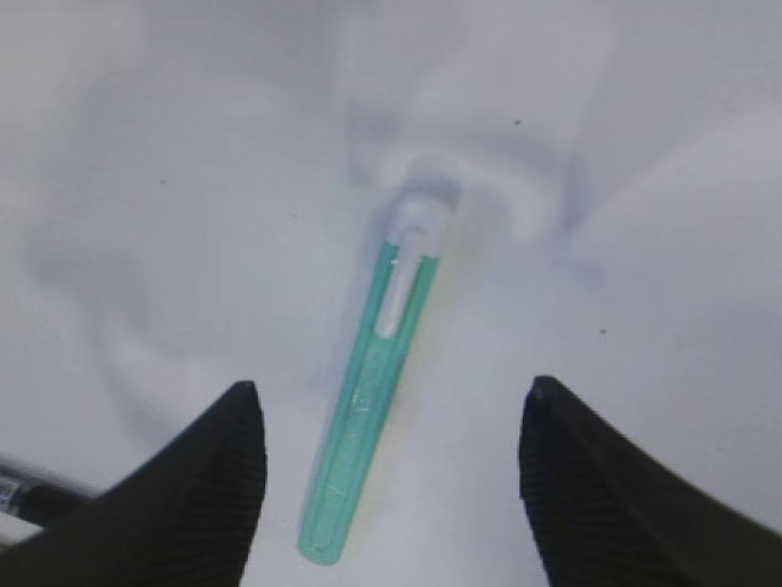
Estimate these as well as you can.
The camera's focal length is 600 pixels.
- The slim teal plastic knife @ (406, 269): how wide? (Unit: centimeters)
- 1.4 centimeters
